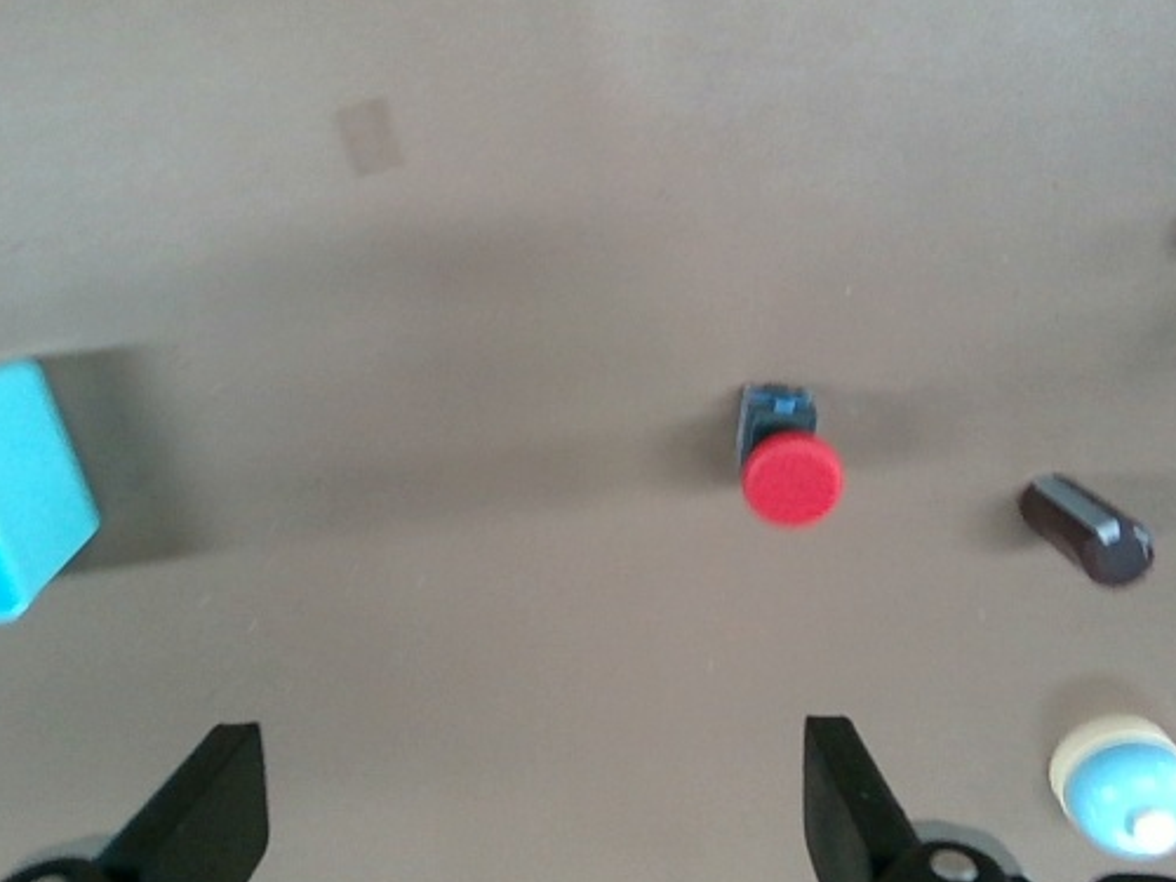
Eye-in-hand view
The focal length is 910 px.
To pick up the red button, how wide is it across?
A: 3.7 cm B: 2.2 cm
A: 3.7 cm
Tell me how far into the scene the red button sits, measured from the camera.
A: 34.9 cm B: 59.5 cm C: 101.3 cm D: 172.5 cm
A: 34.9 cm
